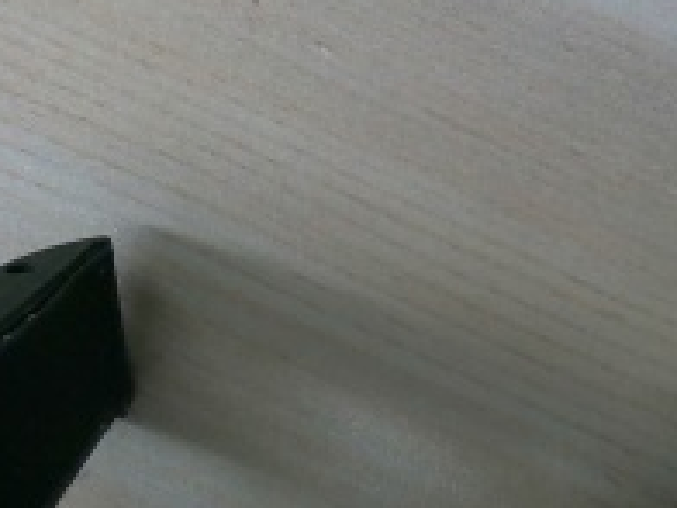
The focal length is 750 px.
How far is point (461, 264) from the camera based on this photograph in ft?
0.313

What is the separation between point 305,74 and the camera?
0.312 ft

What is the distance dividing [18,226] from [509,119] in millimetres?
65

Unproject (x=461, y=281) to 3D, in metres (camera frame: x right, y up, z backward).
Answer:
(0.016, -0.004, -0.096)

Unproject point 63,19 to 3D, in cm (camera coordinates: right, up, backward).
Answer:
(-3.4, 3.0, -9.8)

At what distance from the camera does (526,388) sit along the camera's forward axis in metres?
0.096

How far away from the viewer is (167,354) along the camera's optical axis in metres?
0.101

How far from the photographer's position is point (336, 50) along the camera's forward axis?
94 mm

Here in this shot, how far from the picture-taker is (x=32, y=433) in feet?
0.237

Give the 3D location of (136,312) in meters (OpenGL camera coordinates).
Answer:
(-0.026, -0.007, -0.101)

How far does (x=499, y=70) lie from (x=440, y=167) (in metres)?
0.014

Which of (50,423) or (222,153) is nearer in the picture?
(50,423)

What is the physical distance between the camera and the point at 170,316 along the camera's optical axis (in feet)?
0.330

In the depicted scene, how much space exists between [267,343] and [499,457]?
34 mm

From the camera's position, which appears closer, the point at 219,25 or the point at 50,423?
the point at 50,423

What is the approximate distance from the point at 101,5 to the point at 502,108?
0.172 feet

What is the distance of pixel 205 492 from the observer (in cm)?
10.3

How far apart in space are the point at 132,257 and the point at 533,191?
0.052 m

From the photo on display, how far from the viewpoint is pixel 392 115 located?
94 mm

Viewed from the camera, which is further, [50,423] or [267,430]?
[267,430]
